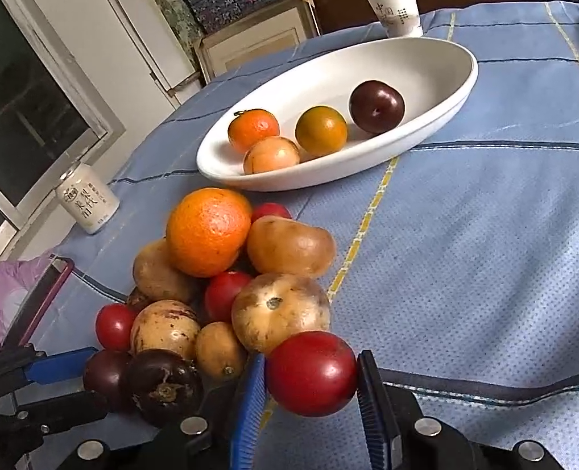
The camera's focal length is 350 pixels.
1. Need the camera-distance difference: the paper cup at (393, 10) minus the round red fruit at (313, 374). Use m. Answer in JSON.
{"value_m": 0.296}
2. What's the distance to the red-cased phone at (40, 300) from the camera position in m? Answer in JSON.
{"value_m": 0.375}
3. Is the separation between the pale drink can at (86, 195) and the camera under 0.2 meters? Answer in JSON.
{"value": false}
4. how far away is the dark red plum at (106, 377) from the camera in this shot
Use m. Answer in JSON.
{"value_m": 0.163}
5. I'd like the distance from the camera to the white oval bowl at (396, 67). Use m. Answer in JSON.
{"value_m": 0.328}
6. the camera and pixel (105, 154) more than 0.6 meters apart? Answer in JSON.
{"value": true}
